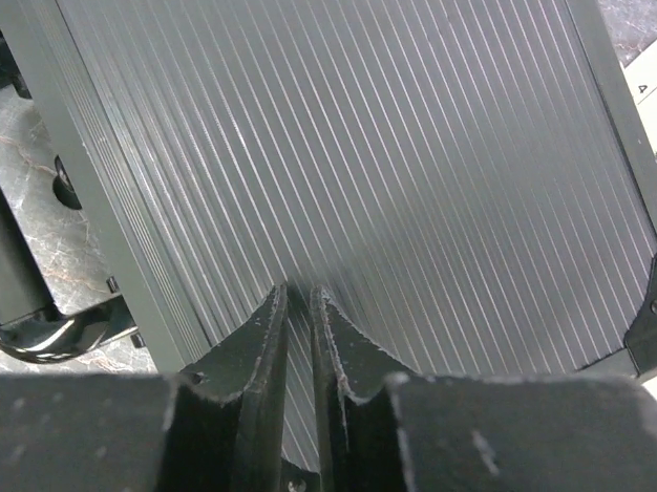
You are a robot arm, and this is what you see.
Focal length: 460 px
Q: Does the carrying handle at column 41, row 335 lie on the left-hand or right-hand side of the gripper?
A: Left
